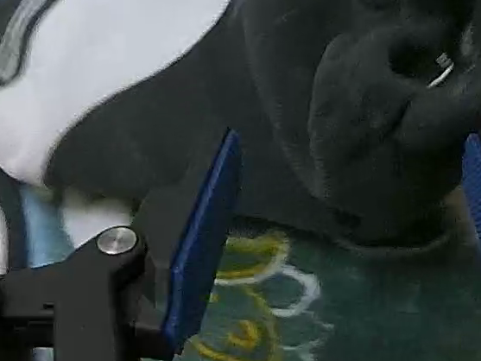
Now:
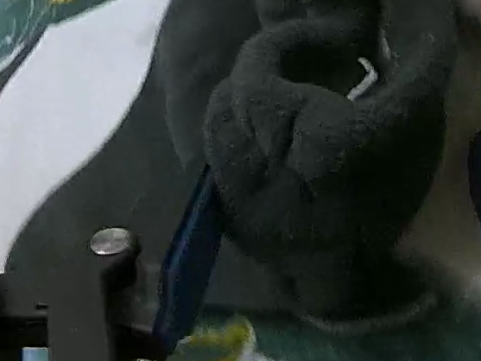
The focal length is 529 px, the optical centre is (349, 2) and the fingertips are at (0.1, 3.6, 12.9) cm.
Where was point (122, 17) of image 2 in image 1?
out of view
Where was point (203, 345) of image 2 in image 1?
[236, 251]
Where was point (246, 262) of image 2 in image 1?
[306, 198]
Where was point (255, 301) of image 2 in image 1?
[296, 222]
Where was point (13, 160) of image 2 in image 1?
[70, 61]
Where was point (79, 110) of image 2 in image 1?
[148, 29]
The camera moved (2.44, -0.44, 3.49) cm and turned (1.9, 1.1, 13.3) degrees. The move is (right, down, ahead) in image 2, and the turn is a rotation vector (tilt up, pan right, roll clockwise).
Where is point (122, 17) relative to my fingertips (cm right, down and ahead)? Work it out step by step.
Match in image 1: out of view, so can't triangulate
Depth by eye ≈ 22.8 cm
Right of the camera ≈ -10.5 cm
Down from the camera ≈ 0.7 cm
From the fingertips = (right, down, depth) − fingertips = (-10.5, 0.7, 22.8) − (0.1, 3.6, 12.9) = (-10.6, -2.9, 9.9) cm
Would the fingertips close on that exact spot? no
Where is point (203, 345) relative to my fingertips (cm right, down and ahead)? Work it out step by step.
Match in image 1: (236, 251)
Lens distortion: too large to triangulate
Depth by eye ≈ 14.3 cm
Right of the camera ≈ -4.8 cm
Down from the camera ≈ 11.3 cm
From the fingertips = (right, down, depth) − fingertips = (-4.8, 11.3, 14.3) − (0.1, 3.6, 12.9) = (-4.9, 7.7, 1.4) cm
Would the fingertips close on that exact spot? no
